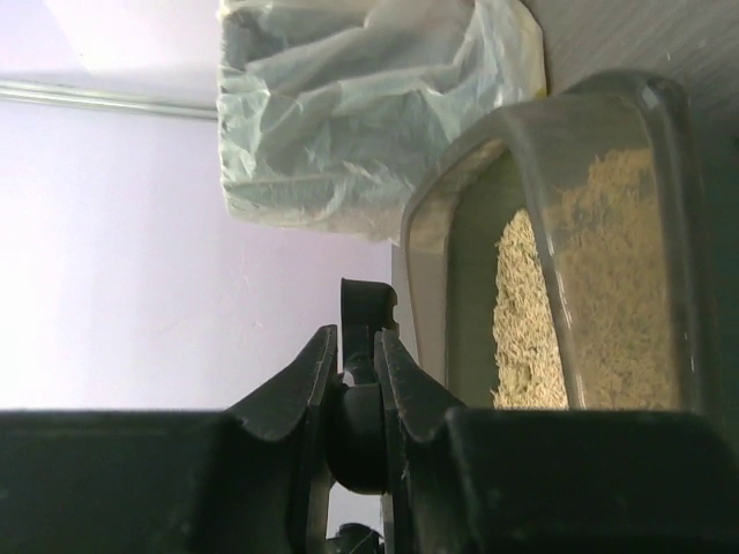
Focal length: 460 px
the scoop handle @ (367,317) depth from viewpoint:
21.1 cm
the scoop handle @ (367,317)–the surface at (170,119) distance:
90.3 cm
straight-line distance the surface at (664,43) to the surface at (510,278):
19.4 cm
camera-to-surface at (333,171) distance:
42.1 cm
